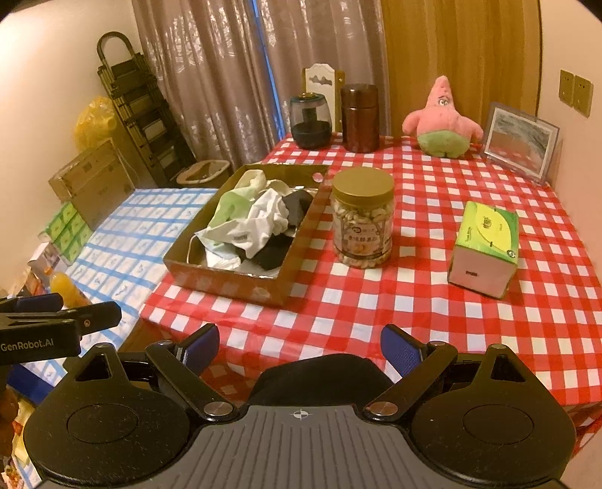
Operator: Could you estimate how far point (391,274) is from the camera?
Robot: 422 mm.
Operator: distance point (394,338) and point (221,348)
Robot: About 314 mm.
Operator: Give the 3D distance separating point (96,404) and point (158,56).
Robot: It comes to 2521 mm.
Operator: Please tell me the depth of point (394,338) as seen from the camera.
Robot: About 115 mm.
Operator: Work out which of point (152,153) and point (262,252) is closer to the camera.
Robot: point (262,252)
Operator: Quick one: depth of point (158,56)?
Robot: Roughly 1596 mm.
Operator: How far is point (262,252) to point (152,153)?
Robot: Around 2003 mm, point to point.
